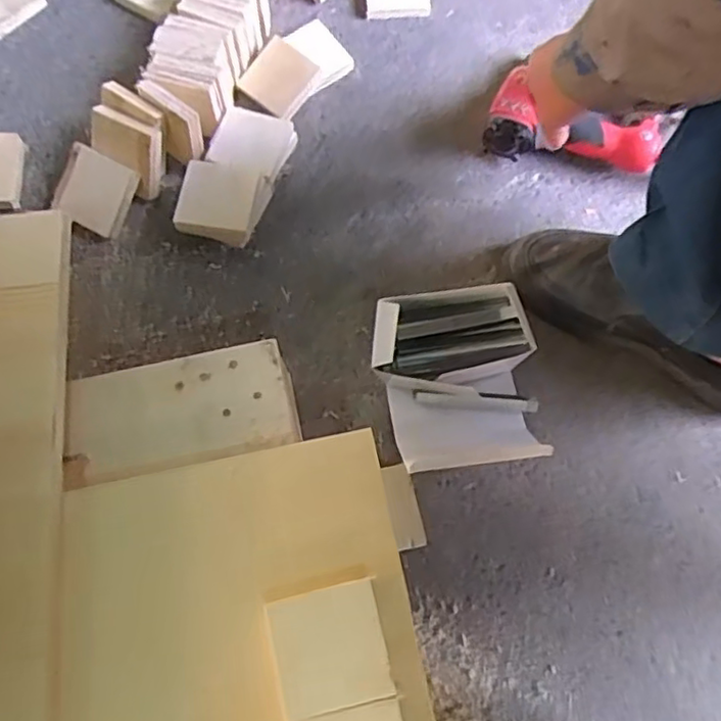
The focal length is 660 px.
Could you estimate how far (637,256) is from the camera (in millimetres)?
568

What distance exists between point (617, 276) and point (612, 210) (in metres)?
0.138

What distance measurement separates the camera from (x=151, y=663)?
1.493 feet

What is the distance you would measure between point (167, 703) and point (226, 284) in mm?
374

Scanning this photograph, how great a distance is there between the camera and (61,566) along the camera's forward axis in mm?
465

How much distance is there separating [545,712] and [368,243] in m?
0.458

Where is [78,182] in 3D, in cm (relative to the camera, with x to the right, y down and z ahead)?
(-28.6, -18.0, 66.8)

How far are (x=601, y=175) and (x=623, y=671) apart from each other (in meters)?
0.482

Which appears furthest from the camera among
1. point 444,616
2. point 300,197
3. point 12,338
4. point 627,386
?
point 300,197

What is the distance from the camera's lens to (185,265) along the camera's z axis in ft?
2.196

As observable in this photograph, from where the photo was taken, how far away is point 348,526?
1.591 ft

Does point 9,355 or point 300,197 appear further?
point 300,197

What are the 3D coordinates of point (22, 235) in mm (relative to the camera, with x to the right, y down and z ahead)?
(-268, -99, 524)

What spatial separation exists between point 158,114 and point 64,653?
0.479m

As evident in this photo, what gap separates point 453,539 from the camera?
0.591 metres

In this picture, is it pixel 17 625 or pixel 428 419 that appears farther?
pixel 428 419

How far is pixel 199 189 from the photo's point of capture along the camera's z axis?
0.642 meters

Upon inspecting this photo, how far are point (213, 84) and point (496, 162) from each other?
302 millimetres

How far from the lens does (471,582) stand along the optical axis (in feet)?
1.903

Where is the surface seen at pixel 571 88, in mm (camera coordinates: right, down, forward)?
(165, -213, 518)

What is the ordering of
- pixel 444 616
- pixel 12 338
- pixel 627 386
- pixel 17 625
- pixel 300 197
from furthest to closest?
1. pixel 300 197
2. pixel 627 386
3. pixel 444 616
4. pixel 12 338
5. pixel 17 625

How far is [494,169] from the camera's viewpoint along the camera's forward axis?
27.81 inches
